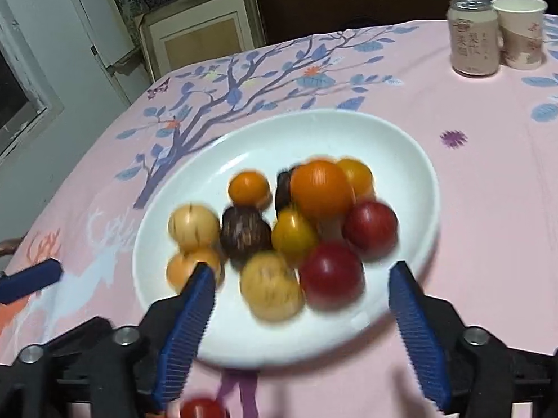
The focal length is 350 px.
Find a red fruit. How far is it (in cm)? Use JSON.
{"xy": [330, 275], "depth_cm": 20.1}
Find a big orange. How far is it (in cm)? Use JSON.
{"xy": [321, 189], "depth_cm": 22.8}
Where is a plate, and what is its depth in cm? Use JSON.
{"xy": [268, 145], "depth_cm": 36.3}
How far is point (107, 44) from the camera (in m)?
1.358
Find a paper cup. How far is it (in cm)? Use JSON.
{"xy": [521, 13], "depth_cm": 31.1}
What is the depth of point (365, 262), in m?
0.237
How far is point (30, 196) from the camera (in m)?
1.070
